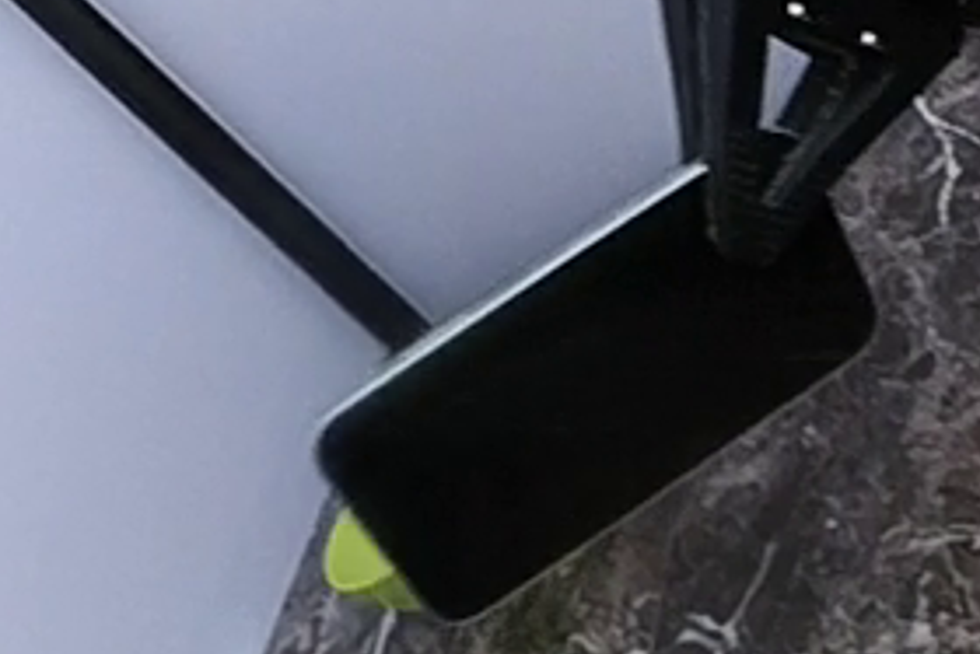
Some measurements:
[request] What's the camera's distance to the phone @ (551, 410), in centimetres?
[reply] Approximately 28 cm.
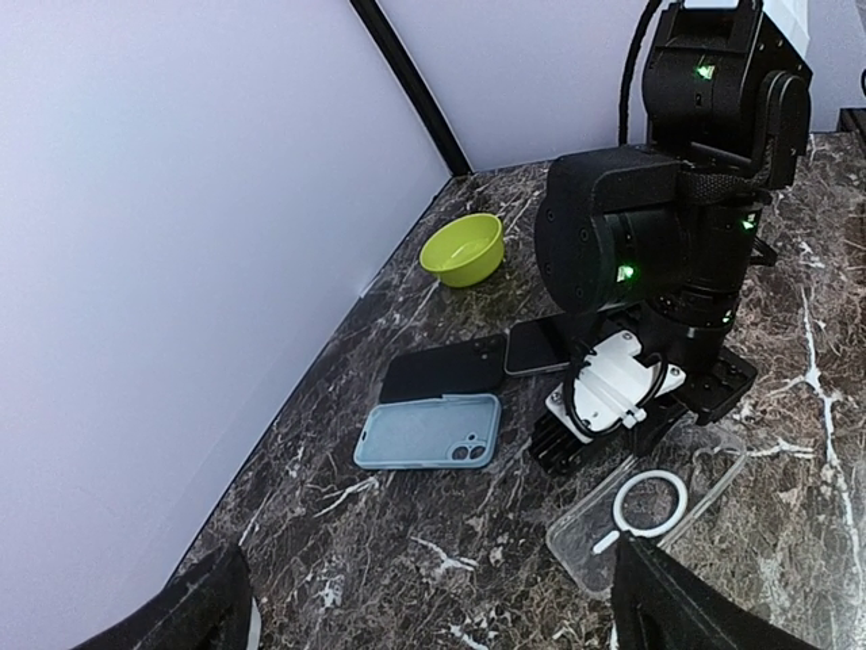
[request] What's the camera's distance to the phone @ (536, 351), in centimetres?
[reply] Approximately 45 cm.
